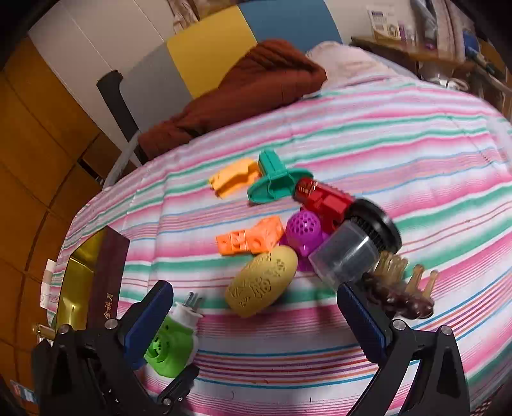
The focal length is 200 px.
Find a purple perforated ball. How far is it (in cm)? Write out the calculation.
Position in the image: (304, 229)
Opposite edges: (290, 245), (318, 217)
Apparent size = √((318 - 290)² + (245 - 217)²) = 40 px
Physical size ≈ 3.4 cm
Distance from the camera = focal length · physical size / apparent size = 200 · 3.4 / 40 = 17.0 cm
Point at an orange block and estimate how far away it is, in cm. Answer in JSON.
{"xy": [251, 240], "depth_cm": 19.2}
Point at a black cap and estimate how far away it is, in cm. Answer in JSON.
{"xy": [388, 230], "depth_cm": 12.0}
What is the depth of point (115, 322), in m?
0.062
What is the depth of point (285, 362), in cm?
13.4
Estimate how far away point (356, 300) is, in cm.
8.6
